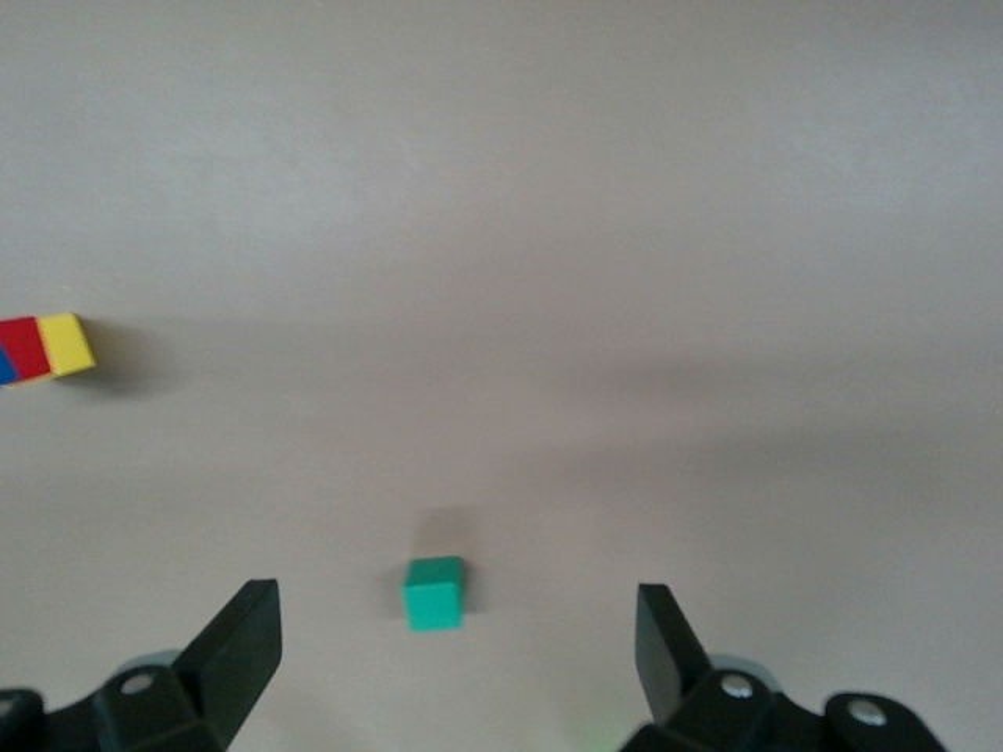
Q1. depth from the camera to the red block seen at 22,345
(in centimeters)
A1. 48.1 centimetres

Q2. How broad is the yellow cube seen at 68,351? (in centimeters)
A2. 3.5 centimetres

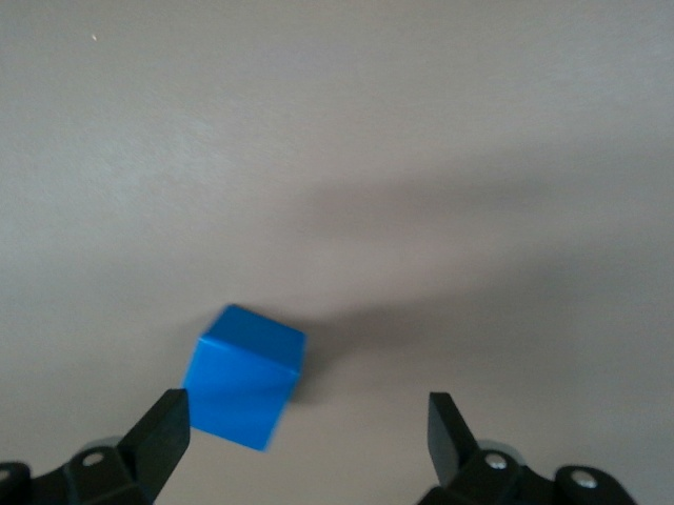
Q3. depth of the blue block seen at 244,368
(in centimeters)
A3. 19.3 centimetres

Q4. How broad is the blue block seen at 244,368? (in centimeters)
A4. 4.9 centimetres

